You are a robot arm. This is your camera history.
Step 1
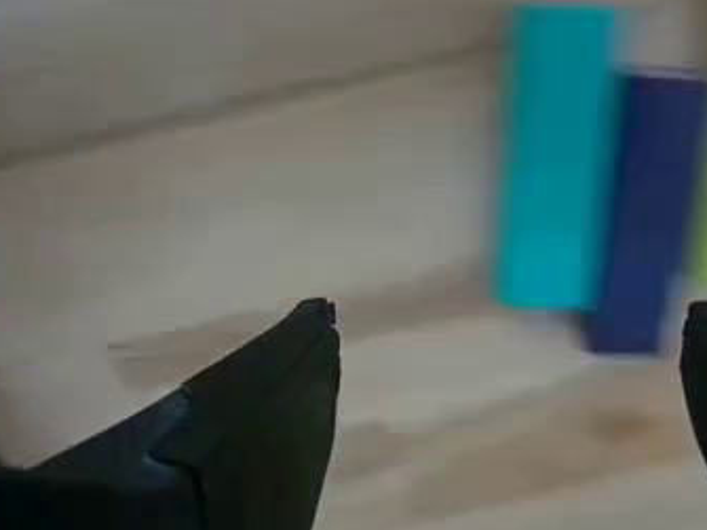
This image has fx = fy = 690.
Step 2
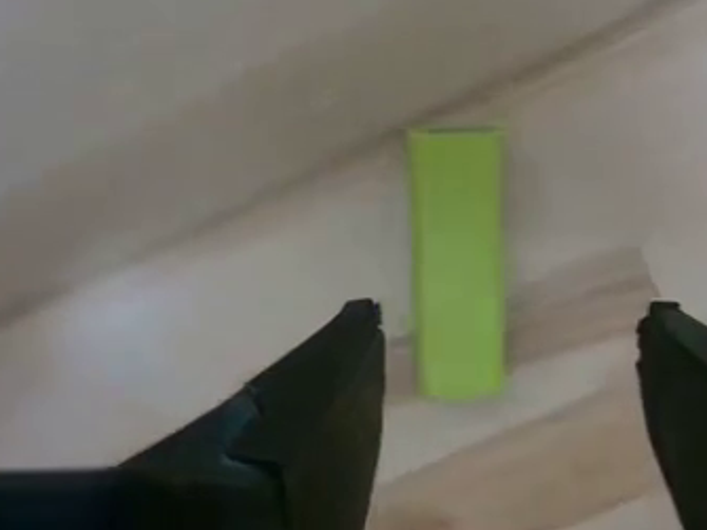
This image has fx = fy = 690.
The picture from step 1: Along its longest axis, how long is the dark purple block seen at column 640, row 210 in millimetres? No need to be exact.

74 mm or so.

